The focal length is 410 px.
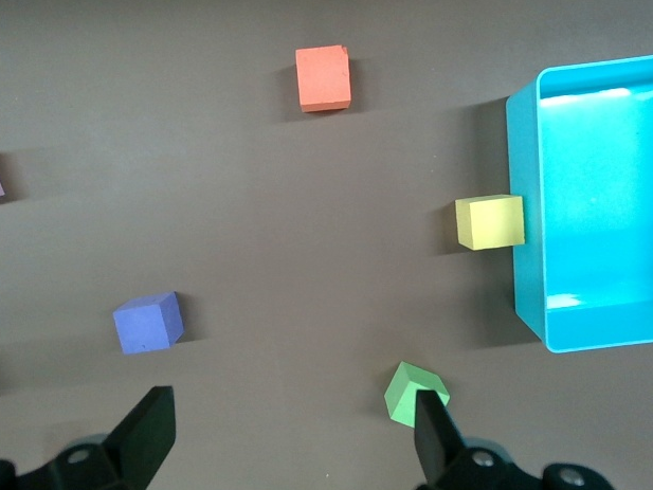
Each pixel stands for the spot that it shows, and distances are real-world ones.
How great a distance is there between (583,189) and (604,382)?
287 millimetres

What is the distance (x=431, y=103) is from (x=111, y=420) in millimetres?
643

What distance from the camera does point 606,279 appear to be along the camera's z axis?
565 mm

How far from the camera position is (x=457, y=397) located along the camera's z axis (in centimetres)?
59.7

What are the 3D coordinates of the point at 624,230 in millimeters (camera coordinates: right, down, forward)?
(407, -20, 554)

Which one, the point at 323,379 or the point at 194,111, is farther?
the point at 323,379

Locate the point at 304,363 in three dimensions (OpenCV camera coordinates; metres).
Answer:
(-0.032, 0.171, 0.589)

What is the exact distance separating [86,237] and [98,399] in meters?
0.24

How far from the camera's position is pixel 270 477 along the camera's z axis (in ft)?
2.03

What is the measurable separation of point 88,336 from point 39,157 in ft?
0.84

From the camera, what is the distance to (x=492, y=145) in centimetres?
54.0

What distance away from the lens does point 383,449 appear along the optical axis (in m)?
0.61

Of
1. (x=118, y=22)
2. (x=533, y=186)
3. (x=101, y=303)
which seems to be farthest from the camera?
(x=101, y=303)

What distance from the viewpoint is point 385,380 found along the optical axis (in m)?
0.59

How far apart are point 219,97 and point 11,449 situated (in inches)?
24.02

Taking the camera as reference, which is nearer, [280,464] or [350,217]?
[350,217]

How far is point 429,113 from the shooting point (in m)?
0.53

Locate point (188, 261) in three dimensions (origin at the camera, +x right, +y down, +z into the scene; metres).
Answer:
(-0.190, 0.023, 0.564)

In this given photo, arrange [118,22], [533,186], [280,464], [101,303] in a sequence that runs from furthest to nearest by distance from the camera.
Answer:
[280,464] → [101,303] → [118,22] → [533,186]

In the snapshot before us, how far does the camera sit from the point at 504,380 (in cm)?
59.3

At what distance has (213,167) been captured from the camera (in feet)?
1.78

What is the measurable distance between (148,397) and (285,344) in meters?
0.46
